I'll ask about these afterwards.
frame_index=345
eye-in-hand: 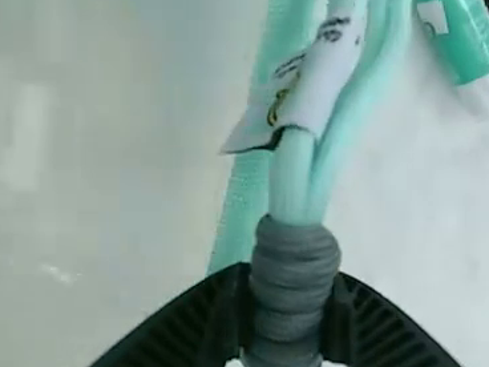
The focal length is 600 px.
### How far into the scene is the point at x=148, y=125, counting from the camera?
Around 22.0 cm.

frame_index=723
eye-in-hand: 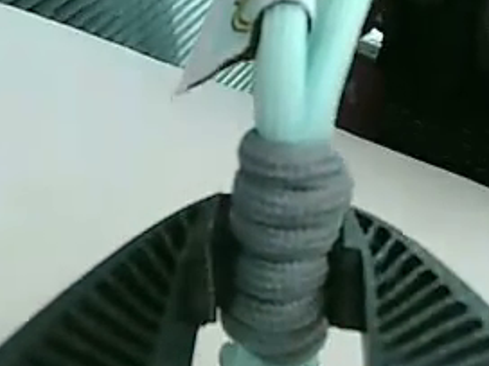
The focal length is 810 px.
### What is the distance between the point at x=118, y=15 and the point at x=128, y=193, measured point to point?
It's about 57.3 cm.

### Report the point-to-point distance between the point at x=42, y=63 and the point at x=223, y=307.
They're about 58.0 cm apart.

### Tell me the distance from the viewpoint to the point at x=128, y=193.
57.7 cm or so.

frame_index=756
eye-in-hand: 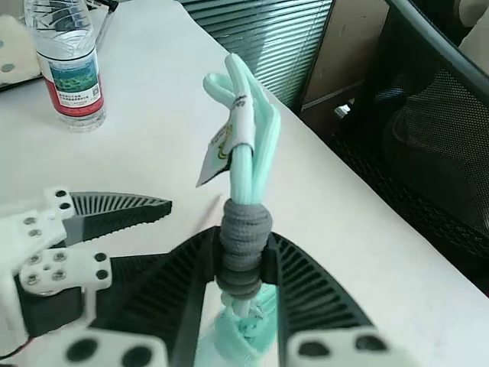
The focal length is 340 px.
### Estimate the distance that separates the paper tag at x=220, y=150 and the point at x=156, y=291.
Somewhere around 6.3 cm.

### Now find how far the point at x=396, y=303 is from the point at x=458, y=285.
It comes to 10.8 cm.

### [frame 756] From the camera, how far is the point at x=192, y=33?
66.1 cm.

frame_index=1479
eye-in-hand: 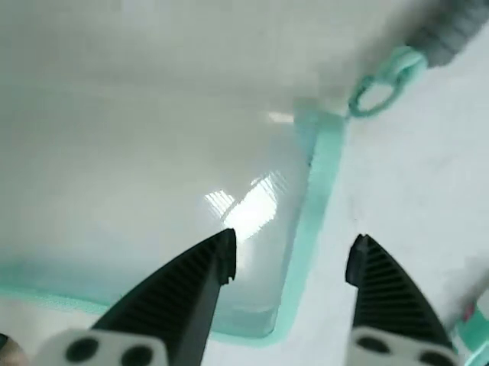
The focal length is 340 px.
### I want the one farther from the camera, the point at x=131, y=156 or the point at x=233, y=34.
The point at x=131, y=156, I'd say.

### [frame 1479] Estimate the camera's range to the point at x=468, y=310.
The point at x=468, y=310 sits about 18.1 cm away.

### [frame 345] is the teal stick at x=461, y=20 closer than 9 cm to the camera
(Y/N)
N

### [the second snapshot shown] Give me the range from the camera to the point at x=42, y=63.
Estimated at 68.1 cm.

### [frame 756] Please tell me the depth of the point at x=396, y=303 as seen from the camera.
The camera is 43.9 cm from the point at x=396, y=303.

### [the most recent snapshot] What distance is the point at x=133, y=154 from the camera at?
About 16.7 cm from the camera.

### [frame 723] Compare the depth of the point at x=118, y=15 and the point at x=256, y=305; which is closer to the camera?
Going with the point at x=256, y=305.

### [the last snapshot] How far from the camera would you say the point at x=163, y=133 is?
About 16.1 cm from the camera.

